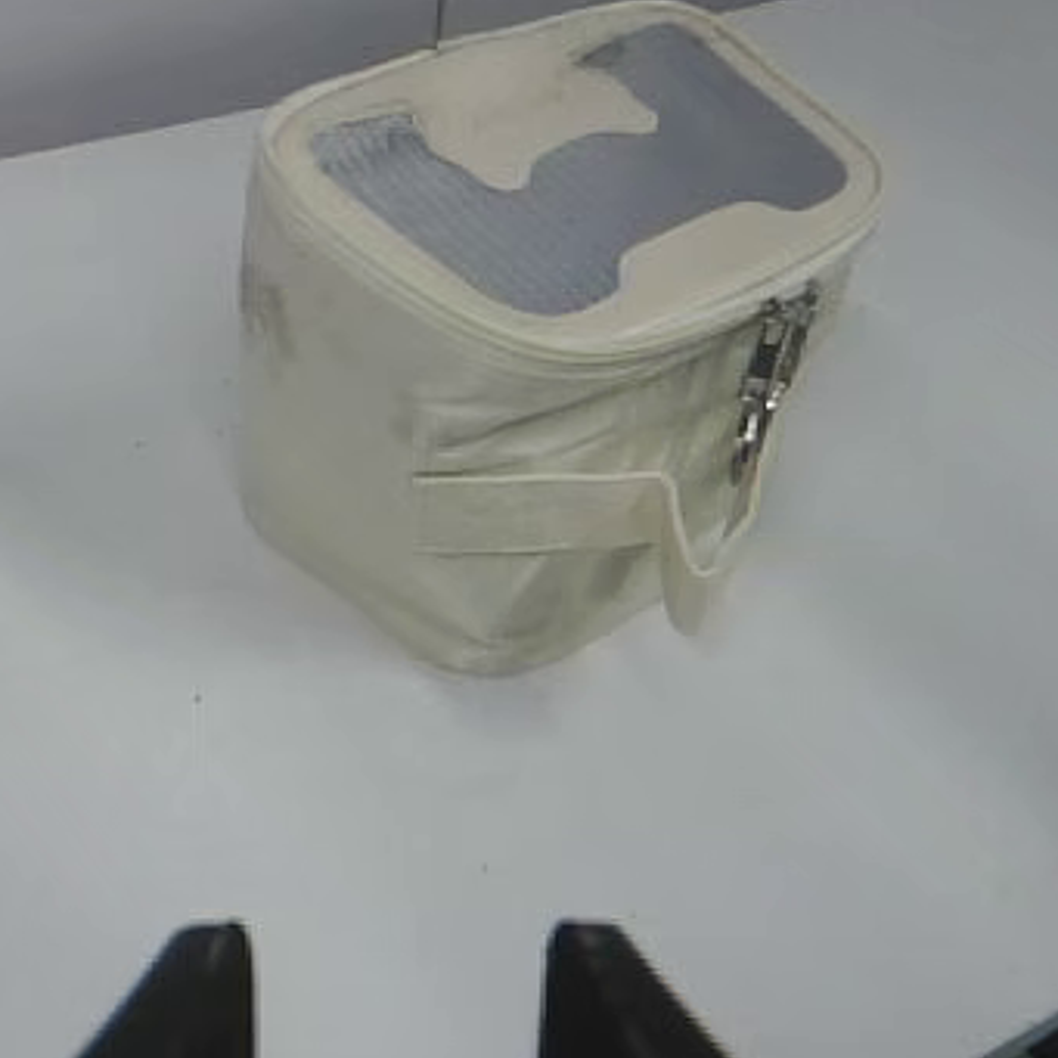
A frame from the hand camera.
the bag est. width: 16.2 centimeters
